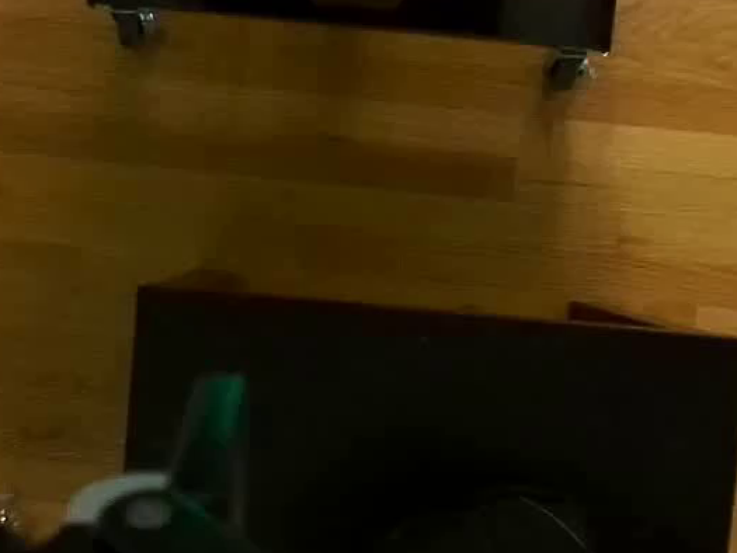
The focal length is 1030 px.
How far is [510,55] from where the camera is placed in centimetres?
133.4

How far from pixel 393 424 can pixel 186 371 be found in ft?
0.622

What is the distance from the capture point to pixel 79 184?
1.322m

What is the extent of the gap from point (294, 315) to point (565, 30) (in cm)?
50.8

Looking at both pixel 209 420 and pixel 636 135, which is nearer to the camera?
pixel 209 420

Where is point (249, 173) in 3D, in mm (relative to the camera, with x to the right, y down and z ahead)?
(-155, -133, 1329)

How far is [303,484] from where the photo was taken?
90.9 centimetres

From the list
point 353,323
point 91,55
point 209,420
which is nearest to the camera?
point 209,420

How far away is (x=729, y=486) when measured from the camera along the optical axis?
0.927m

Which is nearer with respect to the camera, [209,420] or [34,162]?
[209,420]

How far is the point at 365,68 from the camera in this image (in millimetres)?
1328

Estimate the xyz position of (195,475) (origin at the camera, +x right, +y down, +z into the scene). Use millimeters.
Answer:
(-22, 25, 126)

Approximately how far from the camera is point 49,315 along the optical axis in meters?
1.332

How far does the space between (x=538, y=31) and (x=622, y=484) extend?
0.533 m

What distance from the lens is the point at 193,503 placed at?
12.1 cm

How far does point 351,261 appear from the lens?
4.402 ft

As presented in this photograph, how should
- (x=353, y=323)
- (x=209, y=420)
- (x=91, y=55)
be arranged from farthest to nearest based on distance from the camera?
(x=91, y=55) → (x=353, y=323) → (x=209, y=420)

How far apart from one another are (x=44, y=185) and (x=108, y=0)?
272 mm

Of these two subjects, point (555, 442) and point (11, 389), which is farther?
point (11, 389)

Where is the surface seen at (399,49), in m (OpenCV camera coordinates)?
(0.038, -0.290, 1.328)

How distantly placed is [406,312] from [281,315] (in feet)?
0.361

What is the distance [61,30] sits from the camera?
1309mm

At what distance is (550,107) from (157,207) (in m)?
0.522
